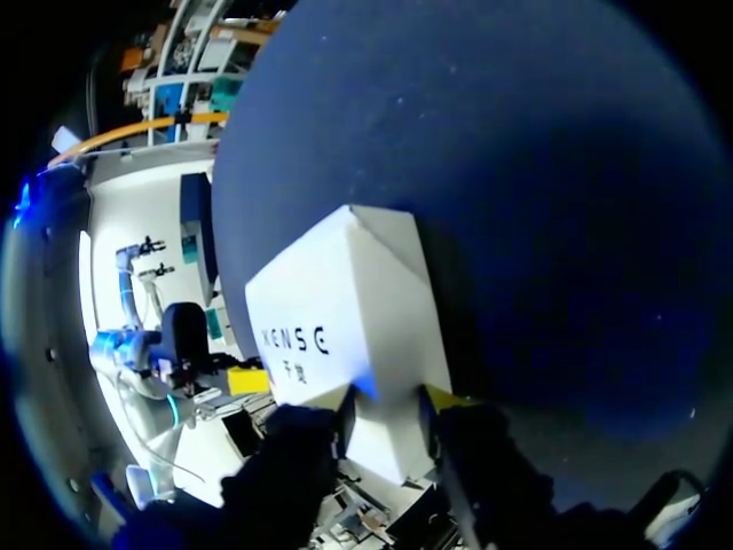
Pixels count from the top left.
In camera coordinates, the white box near (345,311) has a depth of 4 inches.
In camera coordinates, pixel (386,273) has a depth of 4 inches.
In camera coordinates, pixel (456,309) has a depth of 4 inches.
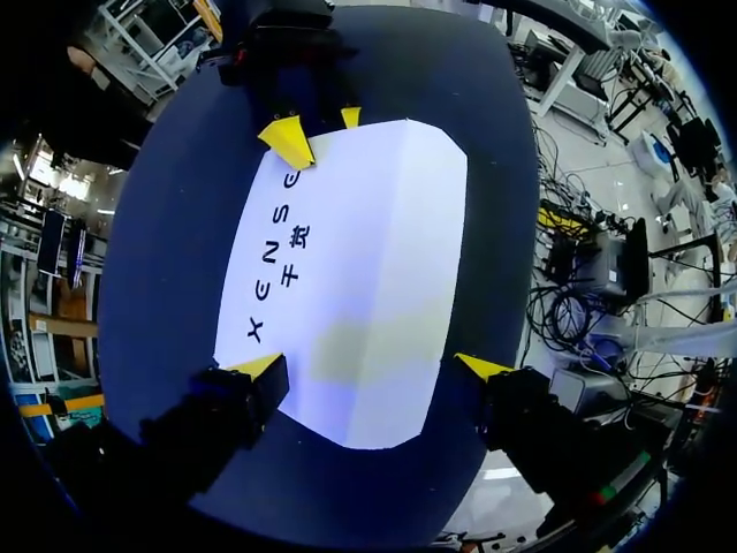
In camera coordinates, pixel (166,244) has a depth of 9 inches.
In camera coordinates, the box near (358,277) has a depth of 5 inches.
In camera coordinates, pixel (253,455) has a depth of 7 inches.
